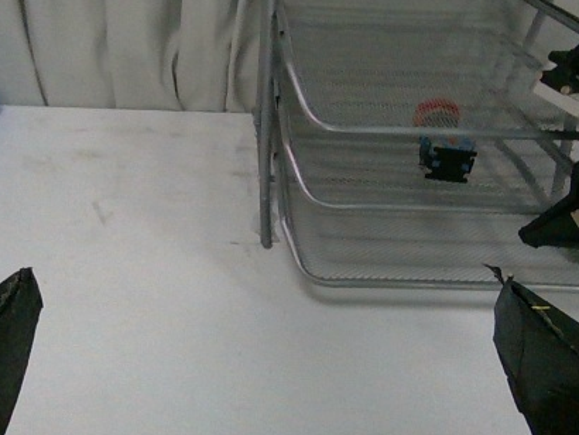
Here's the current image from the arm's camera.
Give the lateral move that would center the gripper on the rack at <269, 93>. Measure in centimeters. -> I'd say 4.4cm to the right.
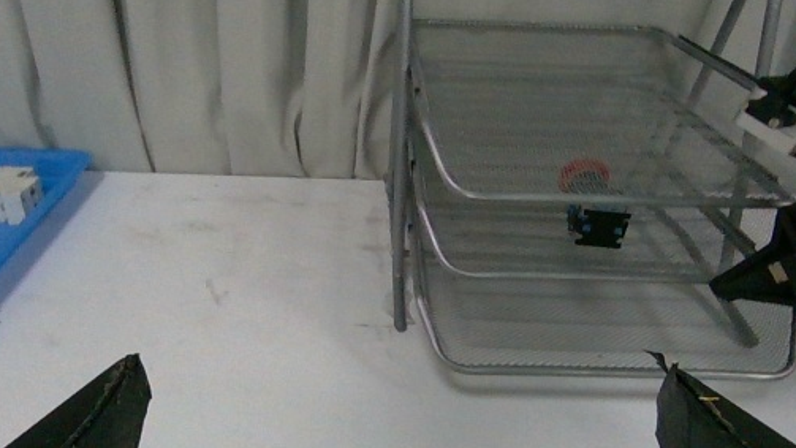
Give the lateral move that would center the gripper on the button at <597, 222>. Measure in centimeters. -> I'd say 19.9cm to the right.
